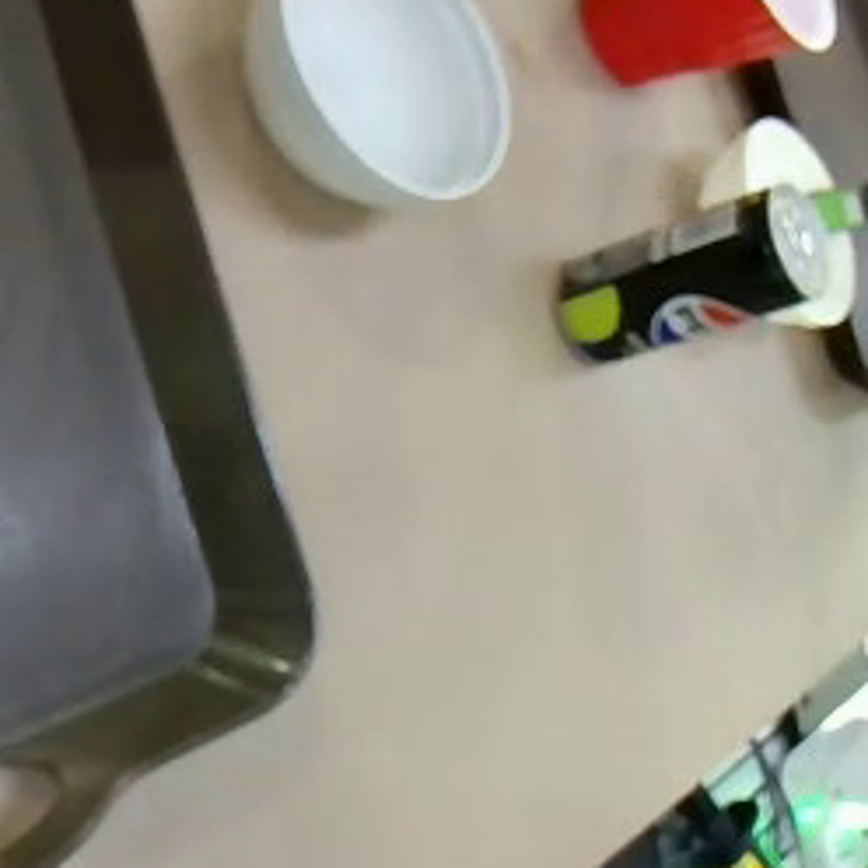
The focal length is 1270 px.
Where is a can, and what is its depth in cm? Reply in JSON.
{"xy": [740, 260], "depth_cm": 48.3}
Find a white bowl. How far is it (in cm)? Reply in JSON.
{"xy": [376, 75], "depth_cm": 46.9}
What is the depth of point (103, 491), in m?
0.371
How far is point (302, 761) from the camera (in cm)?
41.5
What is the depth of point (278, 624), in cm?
39.2
